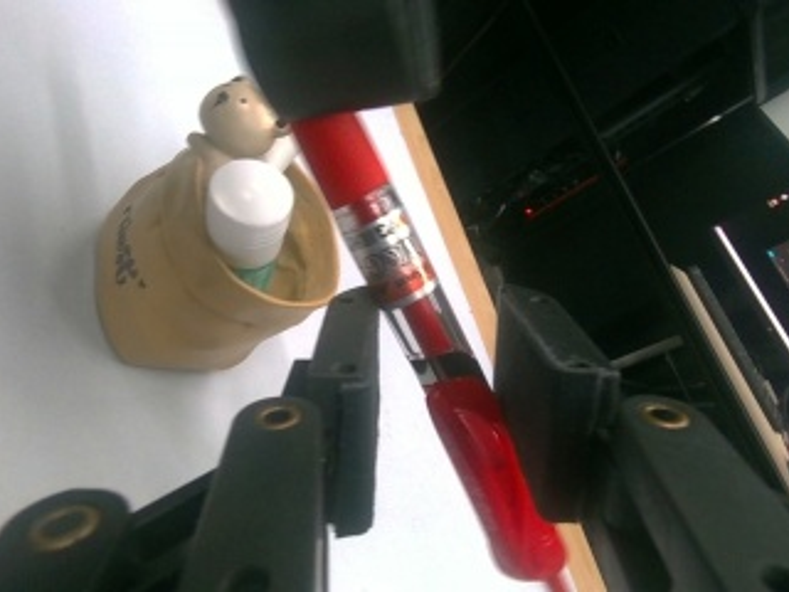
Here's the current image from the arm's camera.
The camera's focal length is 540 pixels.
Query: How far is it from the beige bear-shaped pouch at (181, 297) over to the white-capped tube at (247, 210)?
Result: roughly 4.7 centimeters
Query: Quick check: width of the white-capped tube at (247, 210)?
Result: 2.6 centimeters
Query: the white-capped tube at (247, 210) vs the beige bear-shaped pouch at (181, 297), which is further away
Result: The beige bear-shaped pouch, by depth.
